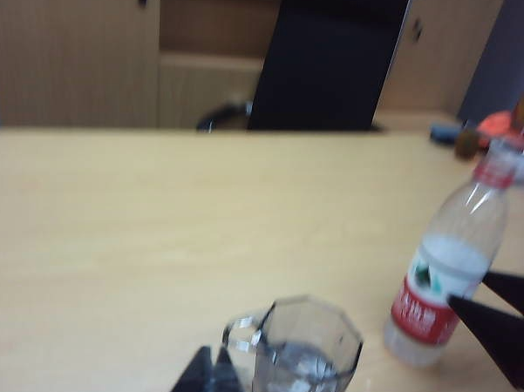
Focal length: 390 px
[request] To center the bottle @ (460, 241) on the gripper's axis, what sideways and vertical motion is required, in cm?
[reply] 19.5 right / 12.5 down
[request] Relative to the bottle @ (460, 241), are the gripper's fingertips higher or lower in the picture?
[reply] lower
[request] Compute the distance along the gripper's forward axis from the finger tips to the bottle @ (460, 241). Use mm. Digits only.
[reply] 236
